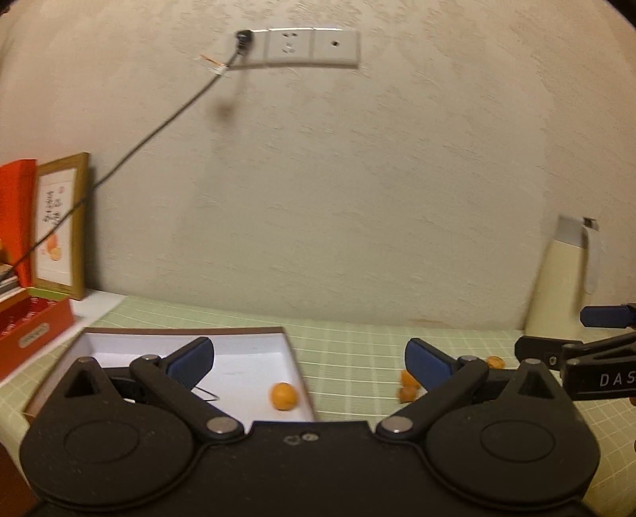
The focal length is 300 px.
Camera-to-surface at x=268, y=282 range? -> about 58.3 centimeters
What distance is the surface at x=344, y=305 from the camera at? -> about 58.2 centimeters
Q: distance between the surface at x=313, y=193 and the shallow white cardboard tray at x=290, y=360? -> about 30.0 centimeters
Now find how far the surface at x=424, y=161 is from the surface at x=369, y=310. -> about 30.8 centimeters
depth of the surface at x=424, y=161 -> about 49.3 centimeters
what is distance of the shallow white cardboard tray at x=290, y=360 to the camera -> about 38.5 centimeters
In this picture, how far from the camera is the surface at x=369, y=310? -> about 57.9 centimeters
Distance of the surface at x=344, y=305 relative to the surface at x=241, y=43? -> about 55.6 centimeters
